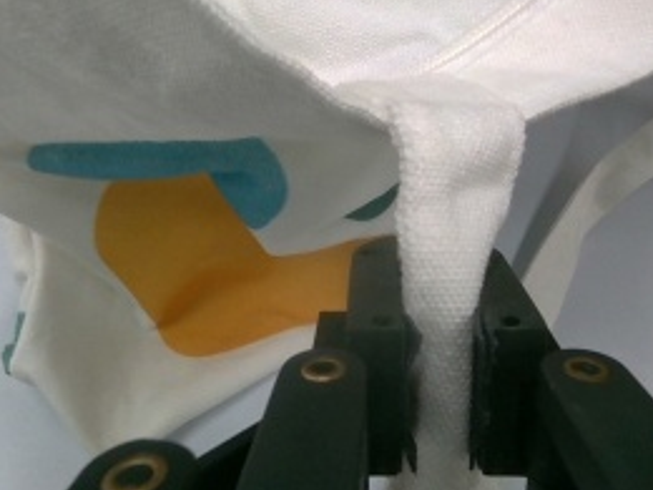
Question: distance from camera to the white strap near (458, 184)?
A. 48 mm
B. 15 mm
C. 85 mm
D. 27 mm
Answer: C.

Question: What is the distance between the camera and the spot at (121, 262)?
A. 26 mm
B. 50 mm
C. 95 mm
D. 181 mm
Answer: D.

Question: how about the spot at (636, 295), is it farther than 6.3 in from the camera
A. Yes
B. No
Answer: A.

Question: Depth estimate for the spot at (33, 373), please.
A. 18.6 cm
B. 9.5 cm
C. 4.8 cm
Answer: A.

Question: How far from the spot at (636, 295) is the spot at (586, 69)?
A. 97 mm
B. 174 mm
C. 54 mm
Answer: B.

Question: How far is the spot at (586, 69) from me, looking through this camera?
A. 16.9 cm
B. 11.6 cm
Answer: B.

